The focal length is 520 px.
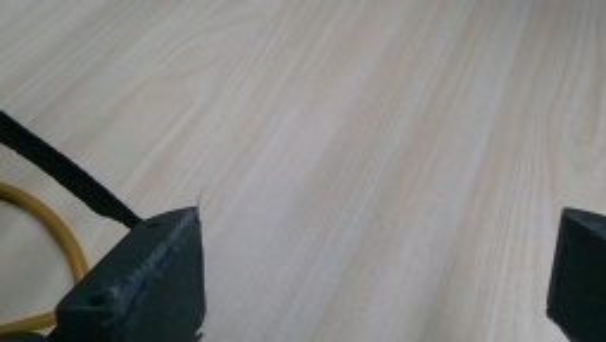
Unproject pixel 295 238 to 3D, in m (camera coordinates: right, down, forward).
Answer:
(-0.002, 0.024, 0.183)

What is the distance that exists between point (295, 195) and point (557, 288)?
0.368ft

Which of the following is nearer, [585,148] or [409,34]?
[585,148]

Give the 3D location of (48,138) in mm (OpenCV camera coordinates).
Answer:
(-107, -13, 226)

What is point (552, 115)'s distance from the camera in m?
0.215

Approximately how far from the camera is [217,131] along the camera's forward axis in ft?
0.725

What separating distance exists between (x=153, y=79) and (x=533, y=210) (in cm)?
17.5

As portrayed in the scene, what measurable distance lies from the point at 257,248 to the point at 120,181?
65 mm

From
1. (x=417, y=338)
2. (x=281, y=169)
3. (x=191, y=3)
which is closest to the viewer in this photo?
(x=417, y=338)

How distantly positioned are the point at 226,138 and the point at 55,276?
8.3 cm

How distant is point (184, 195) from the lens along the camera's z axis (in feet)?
0.655

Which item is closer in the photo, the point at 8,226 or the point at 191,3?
the point at 8,226

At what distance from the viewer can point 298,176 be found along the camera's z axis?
0.202 metres

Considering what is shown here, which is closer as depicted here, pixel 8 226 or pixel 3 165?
pixel 8 226

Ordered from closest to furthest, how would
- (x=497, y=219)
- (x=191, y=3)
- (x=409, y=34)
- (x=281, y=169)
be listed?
1. (x=497, y=219)
2. (x=281, y=169)
3. (x=409, y=34)
4. (x=191, y=3)

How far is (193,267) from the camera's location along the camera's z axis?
9.4cm

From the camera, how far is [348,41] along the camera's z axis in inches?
10.10

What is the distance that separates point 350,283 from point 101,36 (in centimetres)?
18.8

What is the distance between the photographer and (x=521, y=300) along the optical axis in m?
0.161

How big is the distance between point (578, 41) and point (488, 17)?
0.147ft

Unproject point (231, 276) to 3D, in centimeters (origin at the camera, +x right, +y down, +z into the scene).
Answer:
(-2.4, 3.6, 17.5)

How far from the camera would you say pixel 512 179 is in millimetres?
193

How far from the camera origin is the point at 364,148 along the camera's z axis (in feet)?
0.686
